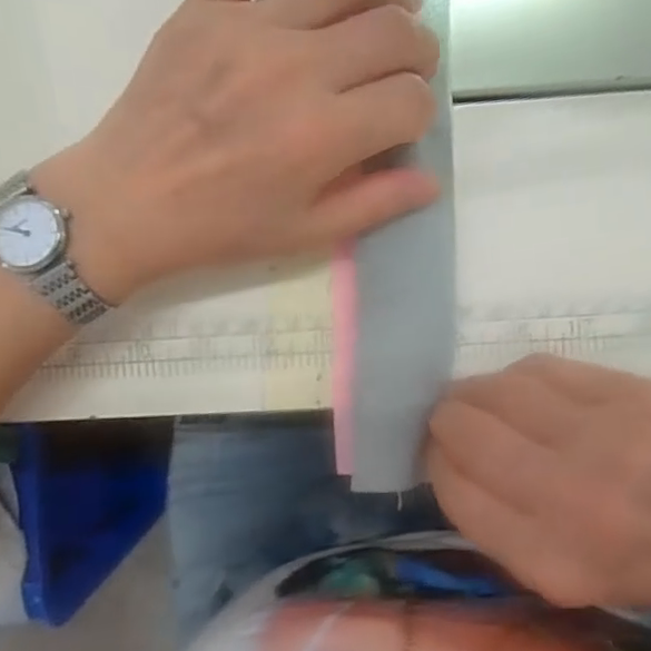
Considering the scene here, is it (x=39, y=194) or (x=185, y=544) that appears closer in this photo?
(x=39, y=194)

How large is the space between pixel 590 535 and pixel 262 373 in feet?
0.460

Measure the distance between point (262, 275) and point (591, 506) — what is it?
0.489 ft

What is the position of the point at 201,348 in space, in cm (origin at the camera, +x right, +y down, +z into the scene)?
(-5.1, 0.9, 26.8)

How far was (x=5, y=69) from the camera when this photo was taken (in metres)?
0.511

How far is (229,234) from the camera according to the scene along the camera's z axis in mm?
209

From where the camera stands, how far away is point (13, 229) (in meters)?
0.203

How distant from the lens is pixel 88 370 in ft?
0.894

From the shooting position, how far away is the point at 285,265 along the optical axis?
0.260 m

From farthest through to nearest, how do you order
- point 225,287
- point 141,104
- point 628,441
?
point 225,287
point 141,104
point 628,441

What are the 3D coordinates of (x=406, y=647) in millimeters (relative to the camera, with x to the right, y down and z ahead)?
(27, 107, 215)

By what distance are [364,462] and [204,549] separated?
24.1 cm

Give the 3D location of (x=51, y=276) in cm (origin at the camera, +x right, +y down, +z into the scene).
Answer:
(-8.7, -1.6, 20.4)

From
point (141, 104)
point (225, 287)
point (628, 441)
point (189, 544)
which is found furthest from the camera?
point (189, 544)

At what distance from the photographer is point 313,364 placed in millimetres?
264

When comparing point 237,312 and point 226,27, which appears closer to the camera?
point 226,27

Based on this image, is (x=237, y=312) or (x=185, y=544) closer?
(x=237, y=312)

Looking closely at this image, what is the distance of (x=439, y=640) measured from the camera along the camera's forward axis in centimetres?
21.8

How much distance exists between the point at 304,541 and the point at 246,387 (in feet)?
0.545

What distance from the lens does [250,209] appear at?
0.204 m

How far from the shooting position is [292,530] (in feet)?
1.318

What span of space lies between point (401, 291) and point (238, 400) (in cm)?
8.4

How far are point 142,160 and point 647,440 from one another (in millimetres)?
174
